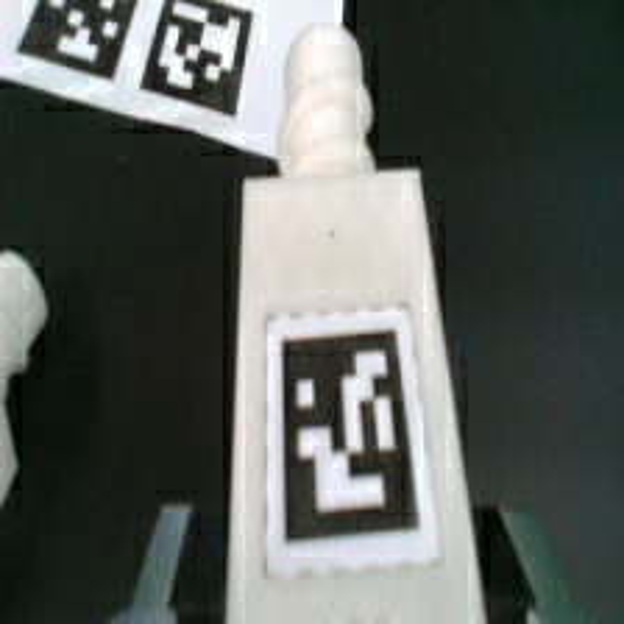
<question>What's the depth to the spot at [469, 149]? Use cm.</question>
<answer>23.4</answer>
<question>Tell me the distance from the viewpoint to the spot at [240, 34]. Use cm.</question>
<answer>24.2</answer>
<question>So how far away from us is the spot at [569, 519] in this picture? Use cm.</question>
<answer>17.4</answer>
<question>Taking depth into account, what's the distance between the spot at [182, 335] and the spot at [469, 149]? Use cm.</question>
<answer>15.6</answer>
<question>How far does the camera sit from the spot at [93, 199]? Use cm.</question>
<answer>19.5</answer>
